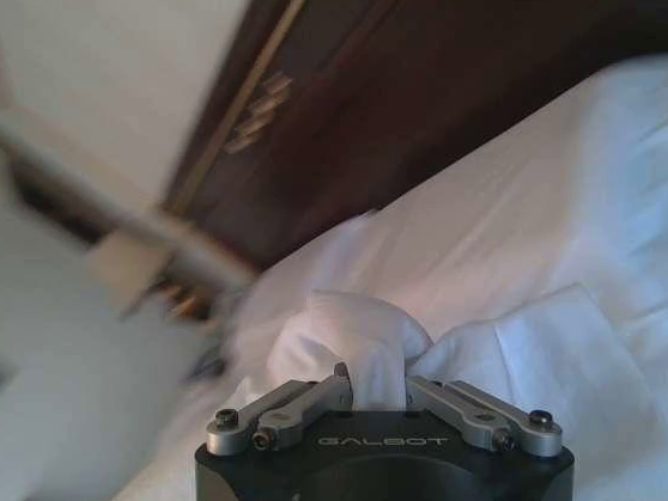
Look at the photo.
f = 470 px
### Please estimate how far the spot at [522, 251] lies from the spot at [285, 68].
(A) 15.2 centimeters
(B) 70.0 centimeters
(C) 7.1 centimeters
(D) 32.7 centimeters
(B) 70.0 centimeters

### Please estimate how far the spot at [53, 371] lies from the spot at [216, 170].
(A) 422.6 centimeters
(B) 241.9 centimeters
(B) 241.9 centimeters

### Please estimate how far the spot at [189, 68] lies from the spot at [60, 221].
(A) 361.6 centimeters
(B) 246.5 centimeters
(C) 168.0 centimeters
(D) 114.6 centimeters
(B) 246.5 centimeters

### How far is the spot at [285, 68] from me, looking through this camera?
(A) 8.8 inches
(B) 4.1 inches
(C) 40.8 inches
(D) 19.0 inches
(C) 40.8 inches

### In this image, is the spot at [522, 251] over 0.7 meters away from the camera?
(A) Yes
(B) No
(B) No

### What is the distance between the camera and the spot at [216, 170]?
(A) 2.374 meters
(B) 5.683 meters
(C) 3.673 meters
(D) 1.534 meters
(D) 1.534 meters

